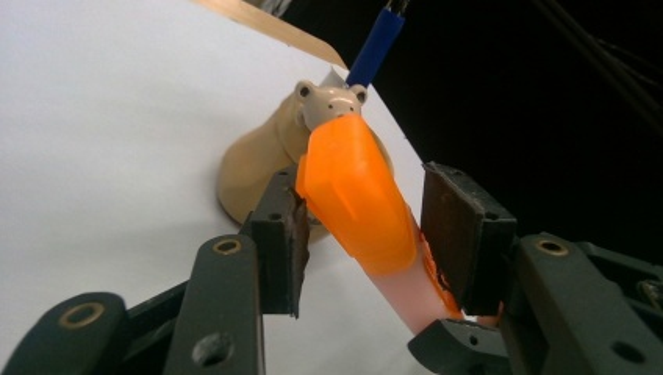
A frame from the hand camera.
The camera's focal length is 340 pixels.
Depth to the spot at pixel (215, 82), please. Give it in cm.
Approximately 27.3 centimetres.
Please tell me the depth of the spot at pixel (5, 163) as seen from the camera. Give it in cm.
About 13.9 centimetres from the camera.
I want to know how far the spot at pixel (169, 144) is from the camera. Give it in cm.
Its depth is about 20.5 centimetres.
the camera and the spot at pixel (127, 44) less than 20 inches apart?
Yes
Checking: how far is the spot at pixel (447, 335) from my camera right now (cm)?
About 10.4 centimetres.
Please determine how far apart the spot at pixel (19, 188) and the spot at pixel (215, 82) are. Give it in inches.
Close to 6.5 inches.
